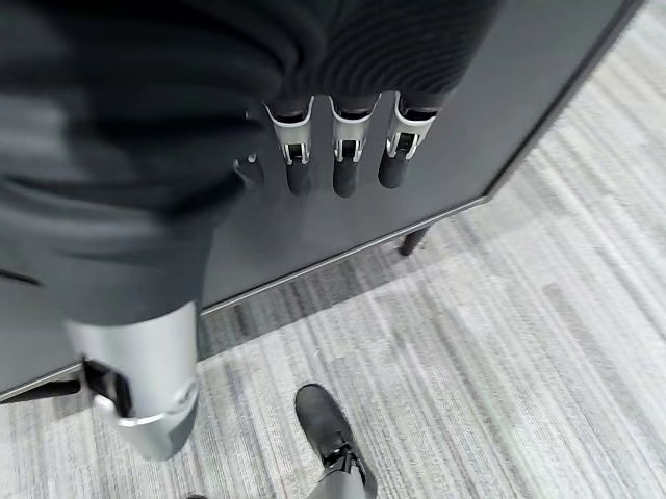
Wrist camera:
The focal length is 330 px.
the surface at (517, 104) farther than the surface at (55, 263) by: 19.2 centimeters
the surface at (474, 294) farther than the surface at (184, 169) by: 54.6 centimeters
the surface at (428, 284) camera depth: 62.4 centimeters
